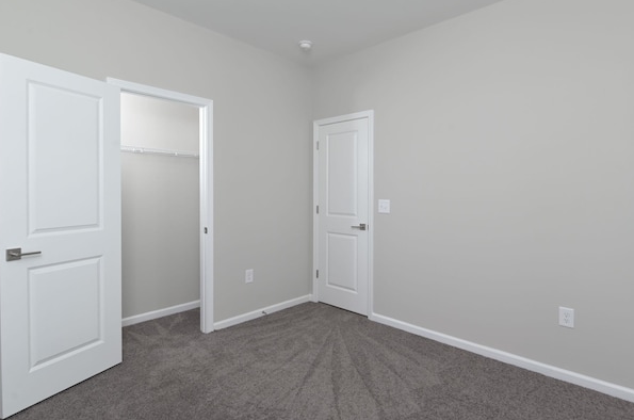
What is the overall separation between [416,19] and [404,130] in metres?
0.93

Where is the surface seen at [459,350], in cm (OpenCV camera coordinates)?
(118, 115, 284)

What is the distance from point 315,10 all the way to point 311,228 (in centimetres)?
228

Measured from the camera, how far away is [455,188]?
2.89 m

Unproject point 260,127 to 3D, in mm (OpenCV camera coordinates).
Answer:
(-582, -858, 3577)

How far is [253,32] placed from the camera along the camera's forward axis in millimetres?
3152

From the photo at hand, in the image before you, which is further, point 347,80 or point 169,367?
point 347,80

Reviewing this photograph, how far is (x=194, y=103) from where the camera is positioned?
309 cm

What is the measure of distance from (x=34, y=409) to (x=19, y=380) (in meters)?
0.20

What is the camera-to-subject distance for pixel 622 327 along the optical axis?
7.09 feet

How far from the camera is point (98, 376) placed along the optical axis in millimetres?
2433

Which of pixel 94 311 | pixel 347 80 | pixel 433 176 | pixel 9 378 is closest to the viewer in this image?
pixel 9 378

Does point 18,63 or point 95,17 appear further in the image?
point 95,17

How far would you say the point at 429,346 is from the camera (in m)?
2.89

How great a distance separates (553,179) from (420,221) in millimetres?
1077

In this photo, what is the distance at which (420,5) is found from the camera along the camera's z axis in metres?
2.65

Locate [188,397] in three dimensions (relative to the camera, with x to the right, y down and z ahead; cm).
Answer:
(-80, 117, 220)

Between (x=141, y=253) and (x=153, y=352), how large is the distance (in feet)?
3.57

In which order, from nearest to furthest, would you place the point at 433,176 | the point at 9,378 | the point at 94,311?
the point at 9,378
the point at 94,311
the point at 433,176

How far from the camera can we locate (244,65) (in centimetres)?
342

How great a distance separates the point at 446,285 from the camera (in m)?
2.97

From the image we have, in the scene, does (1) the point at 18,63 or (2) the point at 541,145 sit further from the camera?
(2) the point at 541,145

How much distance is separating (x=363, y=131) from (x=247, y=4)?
155 centimetres
